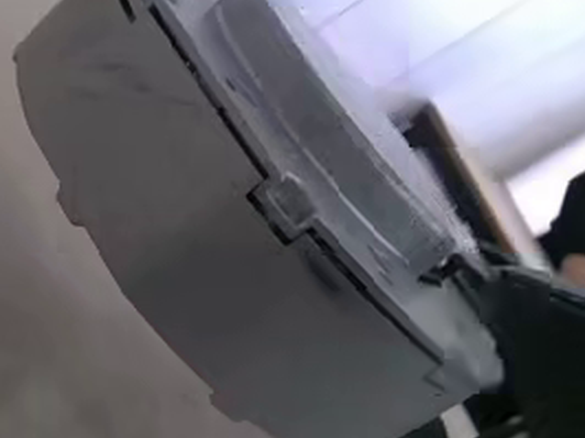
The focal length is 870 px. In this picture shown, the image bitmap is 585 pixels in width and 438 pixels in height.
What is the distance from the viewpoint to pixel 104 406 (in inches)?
8.51

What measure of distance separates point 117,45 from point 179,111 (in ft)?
0.045

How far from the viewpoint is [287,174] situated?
0.328 feet

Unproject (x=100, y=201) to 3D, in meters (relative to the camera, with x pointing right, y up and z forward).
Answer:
(-0.024, 0.002, 0.108)

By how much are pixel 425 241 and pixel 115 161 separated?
0.140 feet

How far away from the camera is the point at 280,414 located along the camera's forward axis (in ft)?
0.367

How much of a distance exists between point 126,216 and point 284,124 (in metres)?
0.025

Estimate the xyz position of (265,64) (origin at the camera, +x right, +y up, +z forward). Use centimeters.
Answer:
(-0.4, 2.1, 12.1)

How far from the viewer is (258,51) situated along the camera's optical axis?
122 mm

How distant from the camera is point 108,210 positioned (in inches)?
4.21

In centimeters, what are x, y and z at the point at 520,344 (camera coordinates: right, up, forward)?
(2.4, -1.4, 9.9)

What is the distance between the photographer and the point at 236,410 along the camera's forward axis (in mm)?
112

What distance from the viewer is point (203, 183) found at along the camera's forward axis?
10.2cm

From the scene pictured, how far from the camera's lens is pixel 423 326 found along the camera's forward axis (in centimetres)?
10.5

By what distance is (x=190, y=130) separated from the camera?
0.103 meters
